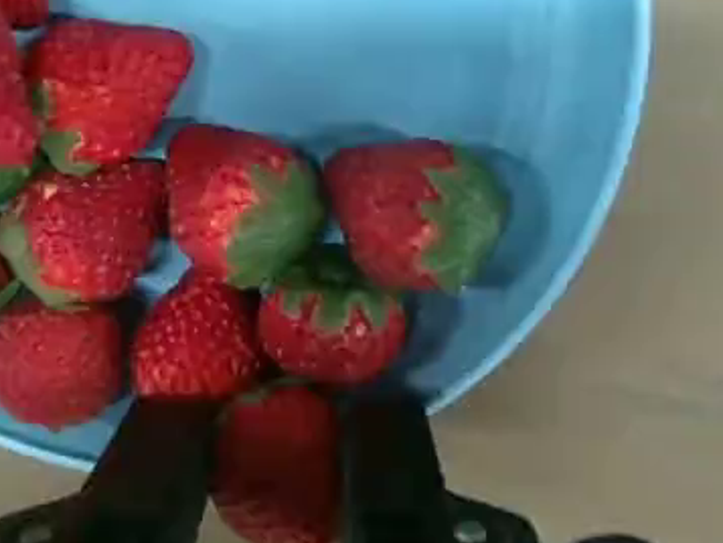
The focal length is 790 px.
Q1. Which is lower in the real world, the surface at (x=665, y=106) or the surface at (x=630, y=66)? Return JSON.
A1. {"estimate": "surface at (x=665, y=106)"}

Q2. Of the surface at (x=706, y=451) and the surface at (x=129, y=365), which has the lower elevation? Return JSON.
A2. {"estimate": "surface at (x=706, y=451)"}

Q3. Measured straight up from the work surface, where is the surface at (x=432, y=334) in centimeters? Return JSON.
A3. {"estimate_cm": 1.8}

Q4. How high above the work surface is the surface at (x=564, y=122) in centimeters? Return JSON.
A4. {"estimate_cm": 1.7}

